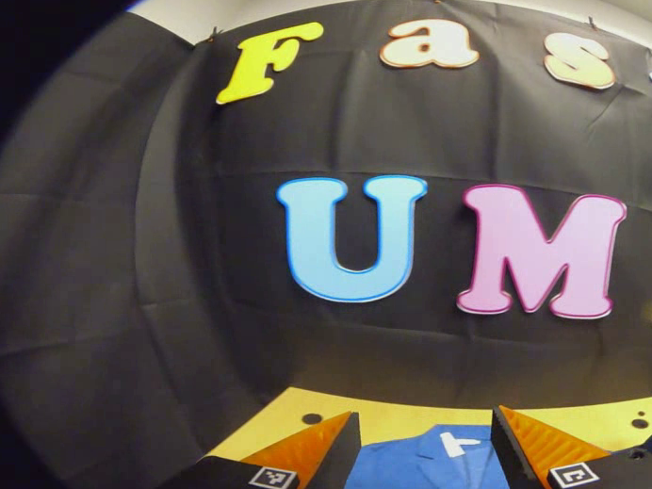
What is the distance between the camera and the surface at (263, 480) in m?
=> 0.063 m
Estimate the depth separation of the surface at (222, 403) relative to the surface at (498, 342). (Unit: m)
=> 0.217 m
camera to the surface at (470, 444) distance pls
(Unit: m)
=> 0.441 m
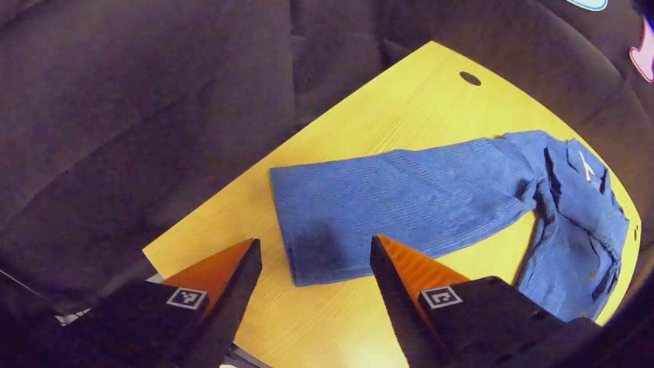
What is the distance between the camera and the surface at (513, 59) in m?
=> 0.372 m
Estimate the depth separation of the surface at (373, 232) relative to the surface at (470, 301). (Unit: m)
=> 0.151 m
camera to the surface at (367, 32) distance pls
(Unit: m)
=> 0.528 m
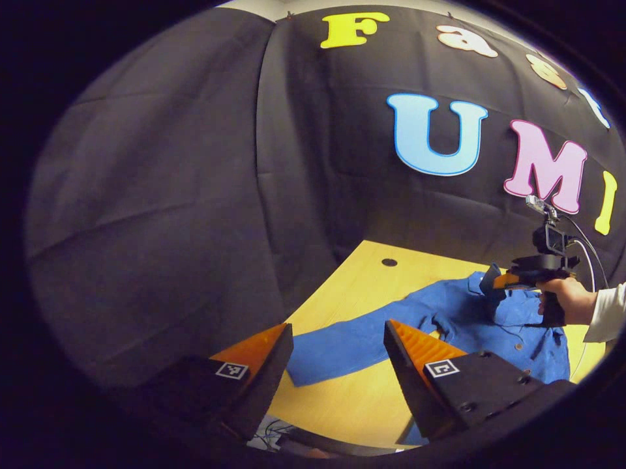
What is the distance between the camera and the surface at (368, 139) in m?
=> 0.597 m
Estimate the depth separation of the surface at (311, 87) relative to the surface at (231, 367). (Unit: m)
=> 0.494 m
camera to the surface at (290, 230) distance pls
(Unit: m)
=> 0.776 m
